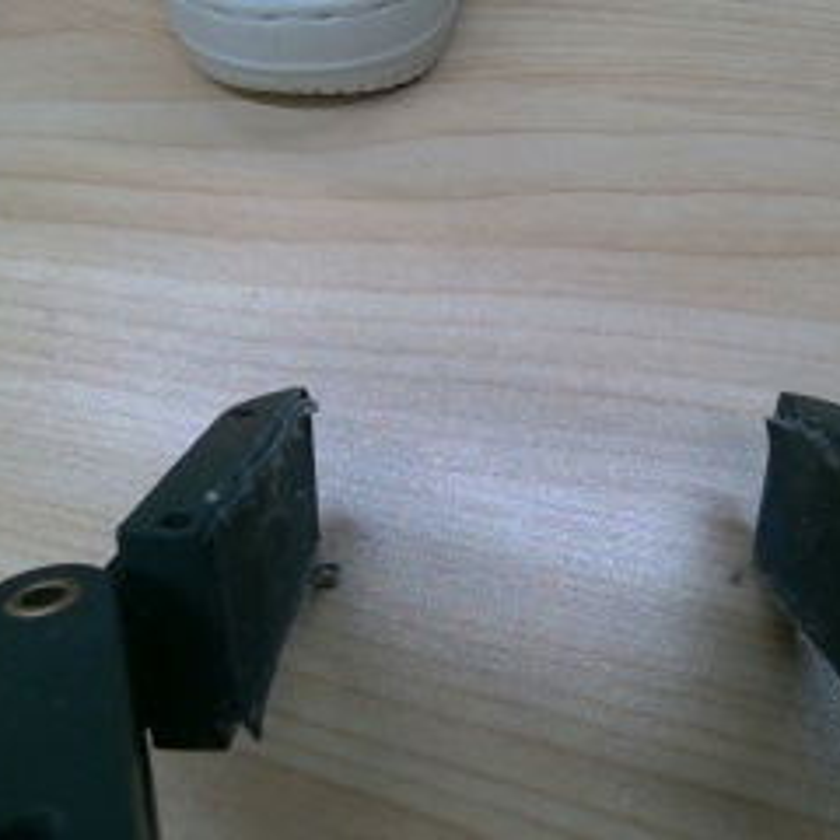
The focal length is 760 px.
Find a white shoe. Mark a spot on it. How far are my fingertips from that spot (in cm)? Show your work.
Where the fingertips would meet: pixel (537, 478), depth ≈ 11.2 cm
White shoe: pixel (271, 43), depth ≈ 13.7 cm
Forward = object depth - fingertip depth = 13.7 - 11.2 = 2.5 cm
Right of the fingertips ≈ -4.6 cm
Down from the fingertips ≈ -7.7 cm
Straight-line distance = sqrt(forward^2 + right^2 + down^2) = sqrt(2.5^2 + (-4.6)^2 + (-7.7)^2) = 9.3 cm
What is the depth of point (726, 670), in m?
0.099
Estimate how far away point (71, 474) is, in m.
0.111
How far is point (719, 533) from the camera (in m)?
0.108
